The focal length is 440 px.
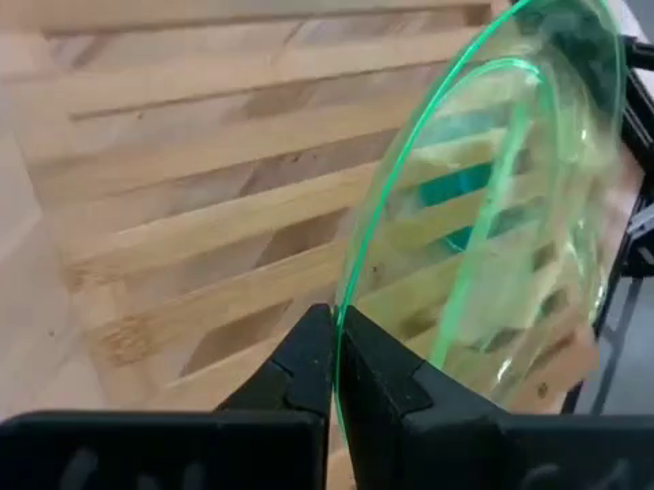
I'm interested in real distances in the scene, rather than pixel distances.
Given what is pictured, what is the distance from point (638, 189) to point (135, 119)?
2.244ft

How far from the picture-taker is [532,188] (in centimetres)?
23.6

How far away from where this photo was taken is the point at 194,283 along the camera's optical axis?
12.48 inches

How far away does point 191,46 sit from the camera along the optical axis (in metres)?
0.331

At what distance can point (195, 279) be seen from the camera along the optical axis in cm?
31.7

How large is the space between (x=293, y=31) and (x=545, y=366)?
1.048 ft

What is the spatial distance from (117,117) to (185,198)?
72 millimetres

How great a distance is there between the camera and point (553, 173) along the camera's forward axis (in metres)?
0.239

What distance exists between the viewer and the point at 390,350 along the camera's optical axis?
3.12 inches

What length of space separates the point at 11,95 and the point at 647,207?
2.486 feet

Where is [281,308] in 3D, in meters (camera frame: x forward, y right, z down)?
(0.351, -0.037, 0.051)

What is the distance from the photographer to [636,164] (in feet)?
2.183

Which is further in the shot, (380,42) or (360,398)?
(380,42)

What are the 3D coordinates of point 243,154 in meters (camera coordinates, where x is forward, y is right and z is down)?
(0.347, -0.067, -0.072)

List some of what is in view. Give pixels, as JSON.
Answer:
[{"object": "plate", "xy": [499, 204]}]

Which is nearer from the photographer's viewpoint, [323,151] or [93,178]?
[93,178]

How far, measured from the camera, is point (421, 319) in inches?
7.72

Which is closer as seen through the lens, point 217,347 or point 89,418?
point 89,418
